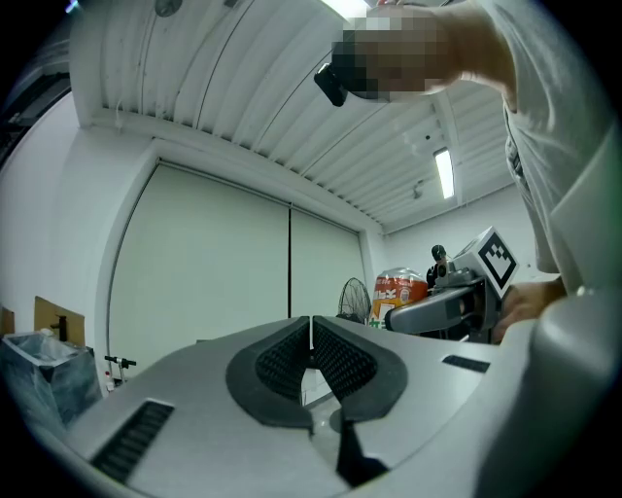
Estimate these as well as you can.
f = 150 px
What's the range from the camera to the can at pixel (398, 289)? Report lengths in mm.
The can at pixel (398, 289) sits about 141 mm away.
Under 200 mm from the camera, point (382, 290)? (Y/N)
Y
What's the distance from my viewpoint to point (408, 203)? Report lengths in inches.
Roughly 101.1 in from the viewpoint.
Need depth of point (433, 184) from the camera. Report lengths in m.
Its depth is about 2.023 m.
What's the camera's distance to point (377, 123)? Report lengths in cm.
Depth: 120.7 cm.
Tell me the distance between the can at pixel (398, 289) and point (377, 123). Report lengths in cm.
Estimated: 185.8 cm.
